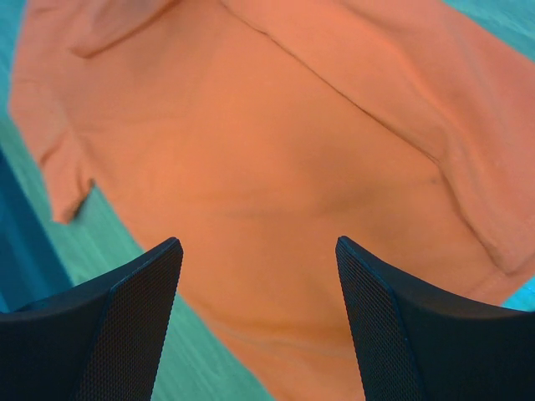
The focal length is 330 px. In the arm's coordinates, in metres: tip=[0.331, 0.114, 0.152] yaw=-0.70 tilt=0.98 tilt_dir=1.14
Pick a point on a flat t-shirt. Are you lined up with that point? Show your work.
Flat t-shirt: pixel (276, 159)
Going straight down, the gripper lands at: (325, 234)
Gap right in the image ≈ -0.042 m
Gap up in the image ≈ 0.067 m
Image right, in the arm's axes = (cos(yaw), sin(yaw)) = (cos(-0.70), sin(-0.70)) = (0.765, -0.644)
Image up, in the arm's axes = (-sin(yaw), cos(yaw)) = (0.644, 0.765)
Move = gap right · image right + gap up · image up = -0.042 · (0.765, -0.644) + 0.067 · (0.644, 0.765) = (0.011, 0.078) m
Goal = tip + move = (0.331, 0.114) + (0.011, 0.078) = (0.342, 0.192) m
Distance to move = √(0.011² + 0.078²) = 0.079 m
Lined up (within 0.02 m)? 0.079 ≥ 0.02, so no
